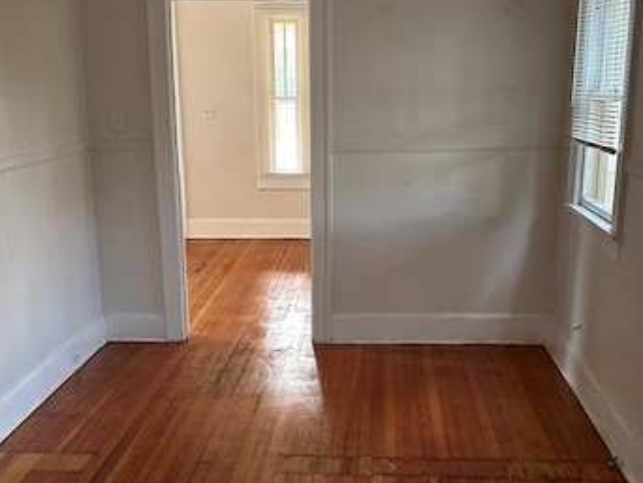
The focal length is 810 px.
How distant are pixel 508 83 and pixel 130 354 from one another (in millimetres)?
2613

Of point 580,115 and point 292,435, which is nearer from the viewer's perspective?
point 292,435

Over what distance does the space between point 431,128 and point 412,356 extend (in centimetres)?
129

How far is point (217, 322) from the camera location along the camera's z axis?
523 cm

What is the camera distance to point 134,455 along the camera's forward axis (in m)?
3.33

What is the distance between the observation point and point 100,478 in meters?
3.14

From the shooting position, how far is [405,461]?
10.7 ft

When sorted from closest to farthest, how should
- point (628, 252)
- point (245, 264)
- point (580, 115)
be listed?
point (628, 252) < point (580, 115) < point (245, 264)

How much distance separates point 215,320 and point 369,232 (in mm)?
1280

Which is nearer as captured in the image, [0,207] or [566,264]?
[0,207]

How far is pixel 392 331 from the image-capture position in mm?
4782

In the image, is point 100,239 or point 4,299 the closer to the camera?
point 4,299

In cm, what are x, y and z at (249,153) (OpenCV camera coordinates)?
(-69, -84, 779)

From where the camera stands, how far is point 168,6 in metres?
4.47

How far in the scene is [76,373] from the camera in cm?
432

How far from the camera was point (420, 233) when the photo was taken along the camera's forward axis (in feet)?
15.3

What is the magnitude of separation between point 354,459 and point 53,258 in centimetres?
191

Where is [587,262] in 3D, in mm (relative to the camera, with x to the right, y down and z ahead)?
(1286, 102, 3855)

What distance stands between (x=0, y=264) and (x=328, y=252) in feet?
6.04

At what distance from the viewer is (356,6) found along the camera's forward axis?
4412 mm

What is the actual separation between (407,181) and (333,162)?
43 cm

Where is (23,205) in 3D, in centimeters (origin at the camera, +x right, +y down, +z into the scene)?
(-137, -16, 378)

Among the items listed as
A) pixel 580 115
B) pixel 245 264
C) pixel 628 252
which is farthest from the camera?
pixel 245 264
